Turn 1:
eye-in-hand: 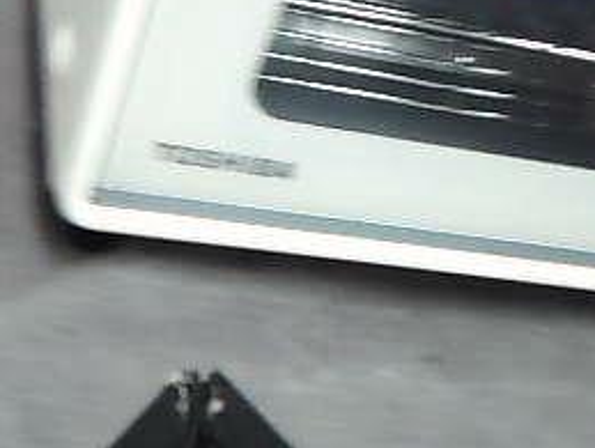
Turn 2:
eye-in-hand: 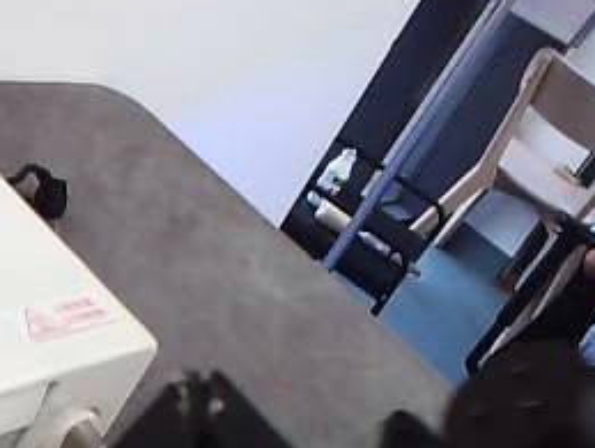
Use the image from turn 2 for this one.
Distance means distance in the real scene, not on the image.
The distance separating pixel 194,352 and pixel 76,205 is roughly seven inches.
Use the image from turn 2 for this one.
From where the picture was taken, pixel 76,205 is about thirty-six inches away.
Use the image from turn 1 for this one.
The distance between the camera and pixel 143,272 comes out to twelve inches.
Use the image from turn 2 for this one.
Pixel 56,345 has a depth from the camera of sixteen inches.
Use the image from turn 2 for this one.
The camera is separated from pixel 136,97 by forty-seven inches.
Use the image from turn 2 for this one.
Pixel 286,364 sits thirty-five inches from the camera.
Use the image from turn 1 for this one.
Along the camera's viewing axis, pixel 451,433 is twelve inches out.
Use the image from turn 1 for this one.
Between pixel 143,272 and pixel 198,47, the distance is three inches.
